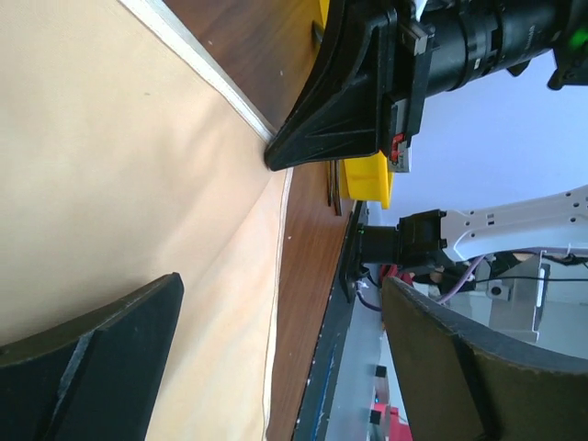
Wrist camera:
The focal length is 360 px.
Looking down the gripper's axis, the fingertips are behind the cloth at (x=135, y=179) by 3.3 cm.
The side of the gripper that the yellow bin at (x=368, y=178) is on is the right.
Moving straight along its axis, the tool tip reaches the level of the yellow bin at (x=368, y=178) after 31.8 cm.
Relative to my fingers, the cloth at (x=135, y=179) is on my left.
